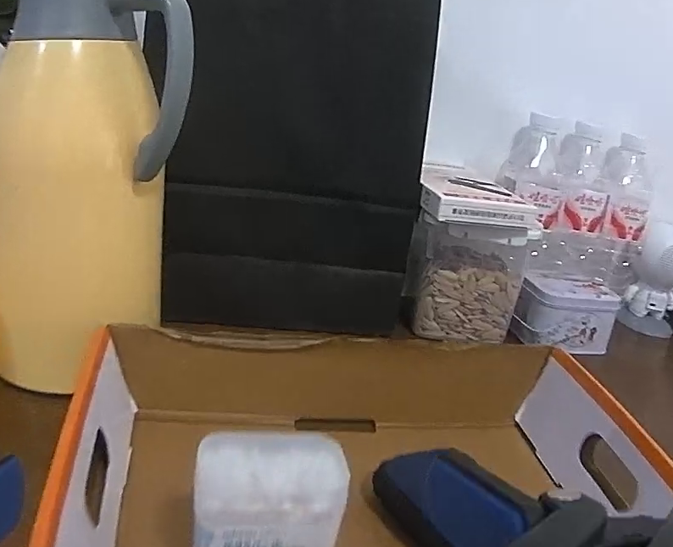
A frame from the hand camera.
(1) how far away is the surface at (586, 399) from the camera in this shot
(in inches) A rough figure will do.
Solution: 16 in.
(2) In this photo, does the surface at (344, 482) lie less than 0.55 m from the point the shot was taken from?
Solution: Yes.
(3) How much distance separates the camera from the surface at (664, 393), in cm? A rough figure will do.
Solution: 58 cm.
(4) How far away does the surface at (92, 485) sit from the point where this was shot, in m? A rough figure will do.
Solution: 0.28 m.
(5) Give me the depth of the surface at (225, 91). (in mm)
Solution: 526 mm.
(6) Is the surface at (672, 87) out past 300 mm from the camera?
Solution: Yes.
